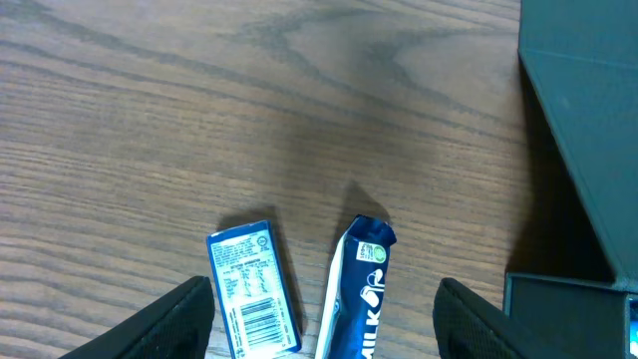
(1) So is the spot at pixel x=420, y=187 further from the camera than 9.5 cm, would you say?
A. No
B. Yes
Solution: B
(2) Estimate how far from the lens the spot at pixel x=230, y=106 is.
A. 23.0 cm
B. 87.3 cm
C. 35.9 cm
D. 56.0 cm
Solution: A
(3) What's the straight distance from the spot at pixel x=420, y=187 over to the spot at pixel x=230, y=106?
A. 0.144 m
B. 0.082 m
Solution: A
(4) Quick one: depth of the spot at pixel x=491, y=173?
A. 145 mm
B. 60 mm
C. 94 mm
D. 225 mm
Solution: D
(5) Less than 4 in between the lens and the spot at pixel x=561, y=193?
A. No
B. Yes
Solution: A
